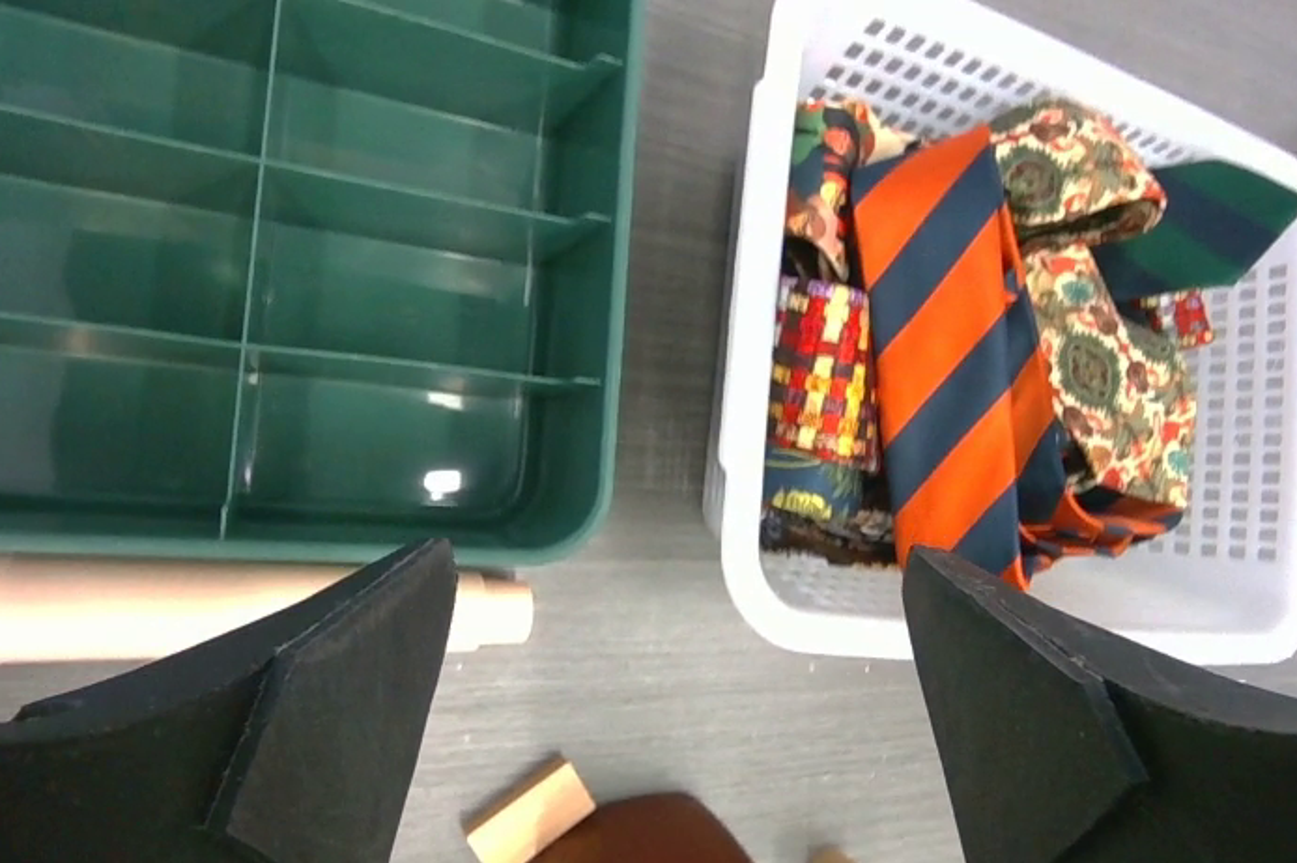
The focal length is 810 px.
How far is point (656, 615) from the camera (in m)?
0.38
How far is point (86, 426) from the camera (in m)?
0.28
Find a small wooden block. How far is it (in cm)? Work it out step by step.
Location: (548, 804)
Opposite edges: (509, 793), (549, 845)
Span in pixels = √((549 - 509)² + (845 - 793)²) = 66 px
True span ≈ 2.8 cm
Distance = focal length × true span / span in pixels = 810 × 2.8 / 66 = 34.4 cm
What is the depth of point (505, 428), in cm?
34.9
